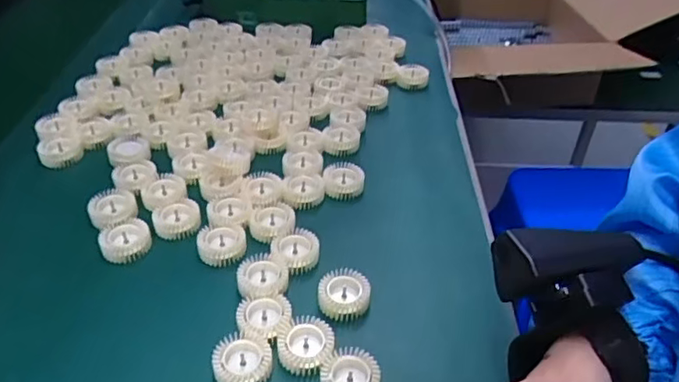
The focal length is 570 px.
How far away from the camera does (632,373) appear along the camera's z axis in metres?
0.26

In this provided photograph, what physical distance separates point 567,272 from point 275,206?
0.692ft

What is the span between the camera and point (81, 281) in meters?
0.36

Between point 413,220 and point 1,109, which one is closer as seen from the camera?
point 413,220

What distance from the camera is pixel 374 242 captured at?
38.9cm

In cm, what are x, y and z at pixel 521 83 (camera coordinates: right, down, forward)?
(27.1, -16.0, 83.9)

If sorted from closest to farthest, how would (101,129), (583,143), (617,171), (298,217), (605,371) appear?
1. (605,371)
2. (298,217)
3. (101,129)
4. (617,171)
5. (583,143)

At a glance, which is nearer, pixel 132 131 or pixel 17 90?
pixel 132 131

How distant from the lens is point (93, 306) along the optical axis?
0.35 metres

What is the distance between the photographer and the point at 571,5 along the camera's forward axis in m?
1.19

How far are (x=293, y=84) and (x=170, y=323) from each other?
272mm

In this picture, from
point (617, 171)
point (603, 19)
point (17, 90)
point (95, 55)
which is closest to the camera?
point (95, 55)

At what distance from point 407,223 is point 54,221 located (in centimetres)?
25.1

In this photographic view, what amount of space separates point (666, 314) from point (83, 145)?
42.0 cm

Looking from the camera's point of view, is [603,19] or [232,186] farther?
[603,19]

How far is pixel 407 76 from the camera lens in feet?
1.84

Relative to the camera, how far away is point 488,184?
1.50 meters

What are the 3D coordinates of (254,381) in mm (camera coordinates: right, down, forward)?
(-45, 101, 303)

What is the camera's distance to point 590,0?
1.20 m

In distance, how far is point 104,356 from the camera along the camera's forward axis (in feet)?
1.05

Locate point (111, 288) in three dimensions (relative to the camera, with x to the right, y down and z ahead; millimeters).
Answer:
(-143, 62, 359)

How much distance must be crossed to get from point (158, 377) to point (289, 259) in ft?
0.34

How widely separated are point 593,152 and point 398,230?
132.0 centimetres
